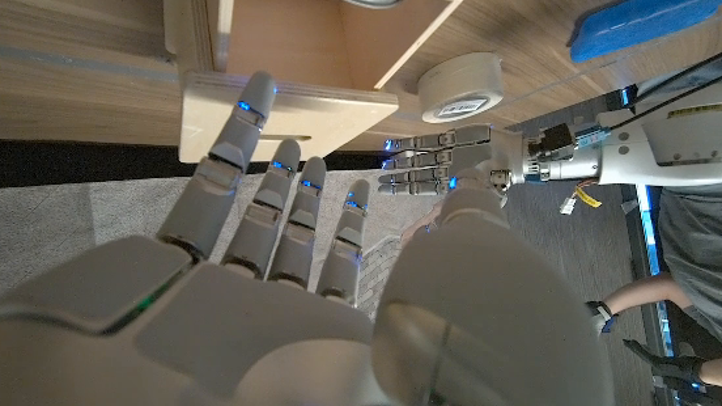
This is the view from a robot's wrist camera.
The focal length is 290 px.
How far apart are the blue block at [661, 11] and the spot at pixel [92, 93] in real space, point to point?
64.6 cm

Which sits closer to the camera, the white tape roll at [468, 87] or the spot at pixel [106, 62], in this frame?
the spot at pixel [106, 62]

Please compute the straight-line distance between the white tape roll at [468, 87] and the spot at pixel [472, 58].
3.7 cm

Distance from camera to the blue block at [661, 11]: does it exceed 20 cm?
yes

